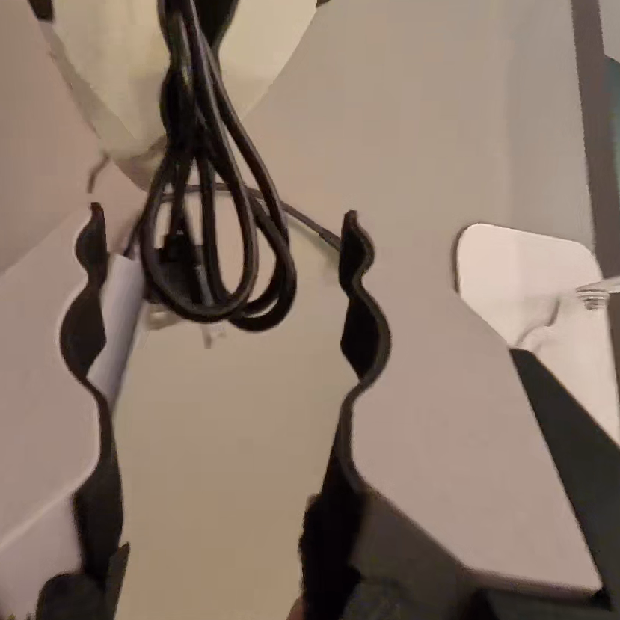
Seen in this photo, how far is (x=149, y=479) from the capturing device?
27.9 centimetres

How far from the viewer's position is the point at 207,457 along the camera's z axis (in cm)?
29.9

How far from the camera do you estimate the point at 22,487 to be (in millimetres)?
67

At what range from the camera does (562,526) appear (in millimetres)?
73

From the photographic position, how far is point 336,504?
0.259 feet

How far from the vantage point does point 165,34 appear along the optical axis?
0.396 ft

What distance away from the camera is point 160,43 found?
4.77 inches

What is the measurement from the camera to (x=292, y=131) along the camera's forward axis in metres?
0.36
